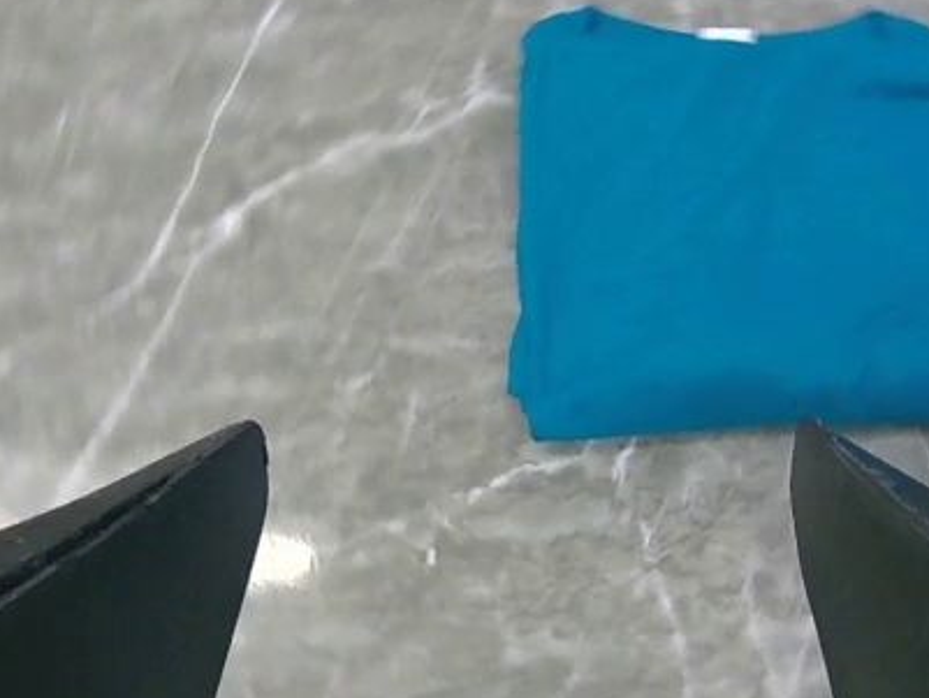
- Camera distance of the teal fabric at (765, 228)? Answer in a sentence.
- The camera is 16.4 inches from the teal fabric.
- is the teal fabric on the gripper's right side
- Yes.
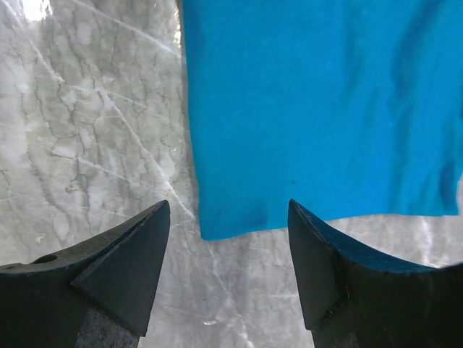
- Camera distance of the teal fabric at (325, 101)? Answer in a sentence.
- The camera is 7.4 inches from the teal fabric.
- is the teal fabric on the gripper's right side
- Yes.
